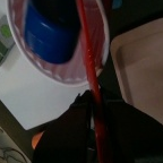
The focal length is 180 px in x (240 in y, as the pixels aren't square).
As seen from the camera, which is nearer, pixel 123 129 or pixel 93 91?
pixel 123 129

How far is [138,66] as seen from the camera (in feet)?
0.89

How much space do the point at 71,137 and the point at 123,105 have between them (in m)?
0.04

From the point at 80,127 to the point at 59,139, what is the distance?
1.4cm

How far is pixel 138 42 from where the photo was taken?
9.92 inches

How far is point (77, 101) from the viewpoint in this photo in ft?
0.39

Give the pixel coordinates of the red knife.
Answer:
[86,41]

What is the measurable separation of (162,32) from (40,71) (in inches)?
6.47

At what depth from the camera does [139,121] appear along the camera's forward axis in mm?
89

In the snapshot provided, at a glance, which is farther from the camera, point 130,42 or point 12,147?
point 12,147

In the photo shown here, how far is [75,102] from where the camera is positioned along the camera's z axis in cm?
11.7

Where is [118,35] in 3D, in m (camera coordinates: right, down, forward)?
(0.053, -0.049, 0.251)

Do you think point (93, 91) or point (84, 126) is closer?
point (84, 126)

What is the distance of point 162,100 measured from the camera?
290mm

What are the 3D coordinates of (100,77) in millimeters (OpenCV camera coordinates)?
(33, -5, 312)

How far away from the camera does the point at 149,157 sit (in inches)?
2.76

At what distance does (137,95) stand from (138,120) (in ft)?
0.73

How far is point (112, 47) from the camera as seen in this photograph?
0.850 ft
